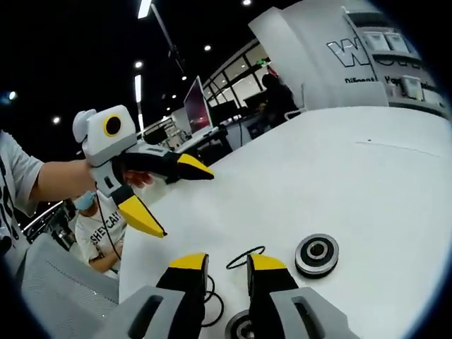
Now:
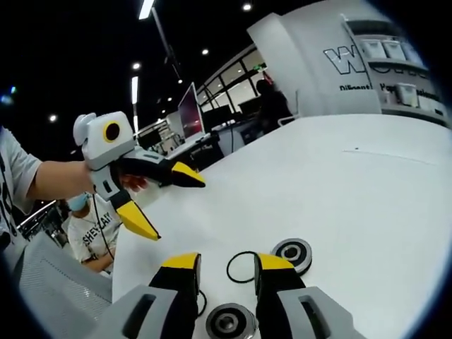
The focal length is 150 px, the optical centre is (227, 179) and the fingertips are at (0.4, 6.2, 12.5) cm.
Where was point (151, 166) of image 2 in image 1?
[155, 159]
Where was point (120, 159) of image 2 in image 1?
[122, 155]
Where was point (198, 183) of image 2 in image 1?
[206, 175]
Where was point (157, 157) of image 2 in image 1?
[162, 150]
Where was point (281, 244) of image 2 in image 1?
[306, 240]
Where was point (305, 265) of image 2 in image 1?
[332, 264]
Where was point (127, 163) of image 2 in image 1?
[130, 158]
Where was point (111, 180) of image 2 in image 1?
[113, 175]
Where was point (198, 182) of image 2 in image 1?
[205, 174]
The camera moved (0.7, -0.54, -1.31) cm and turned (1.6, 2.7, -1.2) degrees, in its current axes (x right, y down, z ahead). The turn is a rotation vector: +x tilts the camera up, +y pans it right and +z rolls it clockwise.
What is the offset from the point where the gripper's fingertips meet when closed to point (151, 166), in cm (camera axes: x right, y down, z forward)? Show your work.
Match in image 1: (155, 159)
Lens distortion: small
With the camera's turn undone = (155, 159) rotated by (-1.6, -2.7, 1.2) degrees = (147, 161)
Parallax in y = 161 - 166 = -5 px, too small to triangulate
Estimated depth ~ 18.2 cm
Right of the camera ~ -10.2 cm
Down from the camera ~ -1.8 cm
Offset = (right, down, depth) - fingertips = (-10.2, -1.8, 18.2) - (0.4, 6.2, 12.5) = (-10.6, -8.0, 5.7) cm
Between the fingers? no
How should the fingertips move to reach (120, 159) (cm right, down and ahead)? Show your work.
Match in image 1: (122, 155)
Lens distortion: too large to triangulate
Estimated depth ~ 17.7 cm
Right of the camera ~ -15.7 cm
Down from the camera ~ -2.9 cm
Offset = (right, down, depth) - fingertips = (-15.7, -2.9, 17.7) - (0.4, 6.2, 12.5) = (-16.1, -9.1, 5.2) cm
Between the fingers? no
